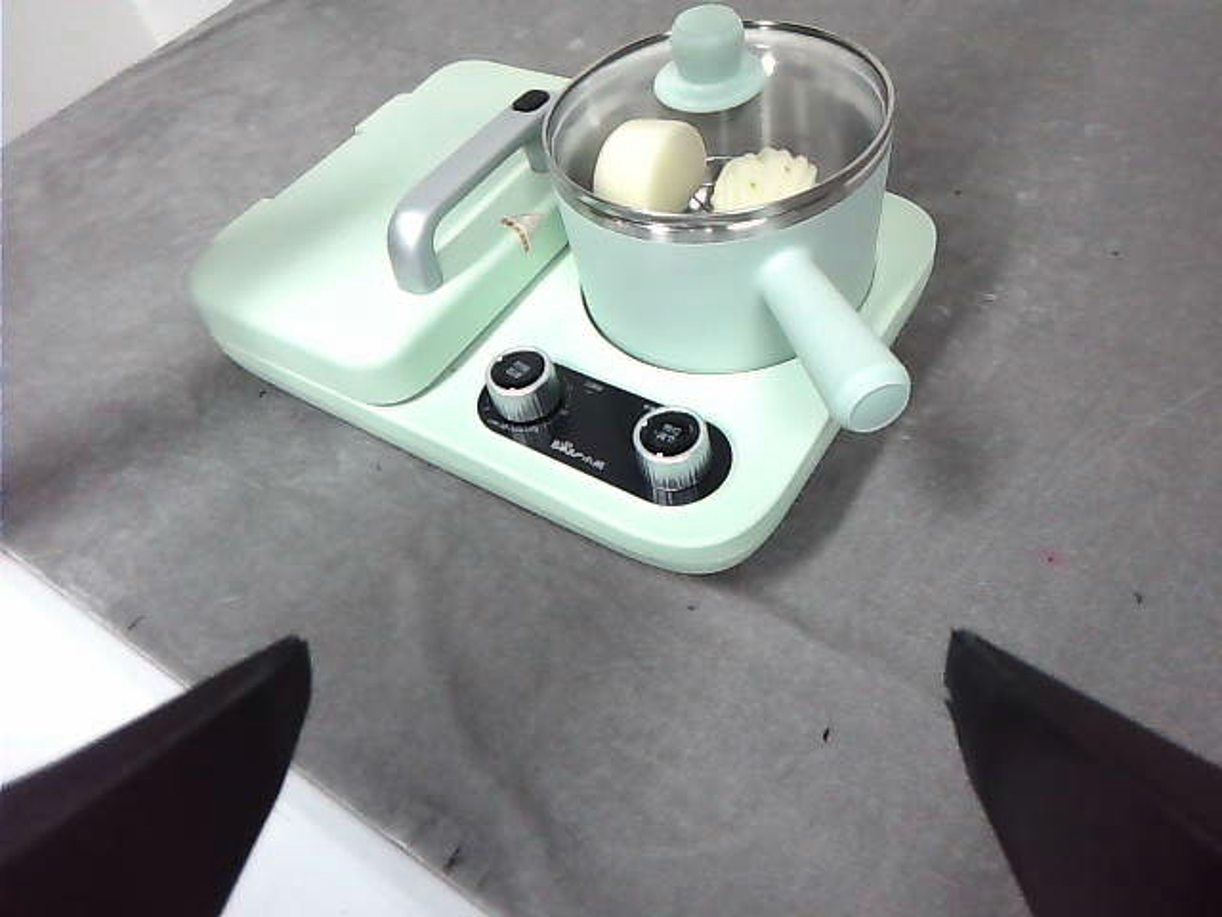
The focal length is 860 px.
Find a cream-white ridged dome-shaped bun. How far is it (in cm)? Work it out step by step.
Location: (766, 180)
Endpoints: (712, 194), (810, 160)
Size in the image = √((810 - 712)² + (194 - 160)²) = 104 px
True size ≈ 4.7 cm
Distance from the camera = focal length · true size / size in the image = 860 · 4.7 / 104 = 38.9 cm
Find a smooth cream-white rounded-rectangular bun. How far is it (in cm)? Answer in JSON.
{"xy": [650, 165], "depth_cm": 41.0}
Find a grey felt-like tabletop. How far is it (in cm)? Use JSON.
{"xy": [1068, 384], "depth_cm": 44.7}
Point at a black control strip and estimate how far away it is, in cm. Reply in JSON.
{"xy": [590, 451], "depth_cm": 39.5}
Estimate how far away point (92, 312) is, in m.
0.61
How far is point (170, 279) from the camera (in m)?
0.62
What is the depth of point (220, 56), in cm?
84.3
